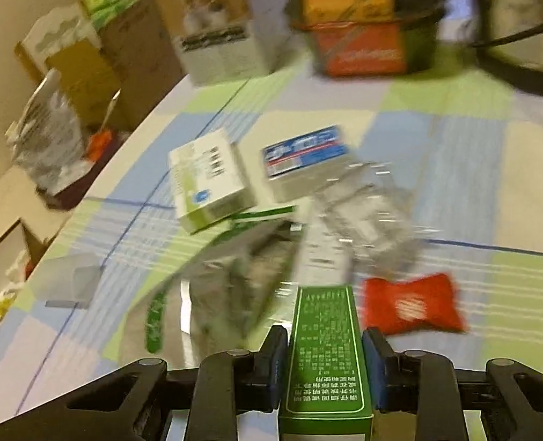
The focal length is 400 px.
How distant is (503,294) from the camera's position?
0.244 meters

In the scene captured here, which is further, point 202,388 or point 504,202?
point 504,202

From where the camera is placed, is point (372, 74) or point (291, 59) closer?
point (372, 74)

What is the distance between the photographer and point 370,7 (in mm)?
391

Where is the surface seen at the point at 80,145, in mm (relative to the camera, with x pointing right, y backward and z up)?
(-586, -1116, 230)

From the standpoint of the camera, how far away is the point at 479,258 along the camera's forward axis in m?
0.271

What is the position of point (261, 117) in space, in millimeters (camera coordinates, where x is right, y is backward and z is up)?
(-15, -490, 128)

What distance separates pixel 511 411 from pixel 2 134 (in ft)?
6.162

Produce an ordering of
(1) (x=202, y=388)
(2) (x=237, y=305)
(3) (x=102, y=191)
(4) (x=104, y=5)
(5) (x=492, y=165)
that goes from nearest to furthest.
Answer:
(1) (x=202, y=388)
(2) (x=237, y=305)
(5) (x=492, y=165)
(3) (x=102, y=191)
(4) (x=104, y=5)

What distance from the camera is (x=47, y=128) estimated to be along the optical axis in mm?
1063

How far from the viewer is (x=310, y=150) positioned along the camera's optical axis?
1.204ft

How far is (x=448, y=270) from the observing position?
0.896ft

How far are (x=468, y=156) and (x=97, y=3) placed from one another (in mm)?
1415

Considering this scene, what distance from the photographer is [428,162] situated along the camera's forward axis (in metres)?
0.353

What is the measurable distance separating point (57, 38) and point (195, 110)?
3.691 feet

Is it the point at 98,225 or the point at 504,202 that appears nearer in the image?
the point at 504,202

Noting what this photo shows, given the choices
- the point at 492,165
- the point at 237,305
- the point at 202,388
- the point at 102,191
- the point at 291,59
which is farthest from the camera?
the point at 291,59

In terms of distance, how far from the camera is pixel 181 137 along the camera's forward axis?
518mm

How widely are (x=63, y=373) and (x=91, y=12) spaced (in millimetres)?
1395

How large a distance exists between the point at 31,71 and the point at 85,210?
1.093 metres

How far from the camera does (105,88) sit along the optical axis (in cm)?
113.1

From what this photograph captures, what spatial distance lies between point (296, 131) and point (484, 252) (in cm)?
25.3

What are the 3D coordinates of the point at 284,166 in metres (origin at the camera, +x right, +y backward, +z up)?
(0.011, -0.363, 0.049)
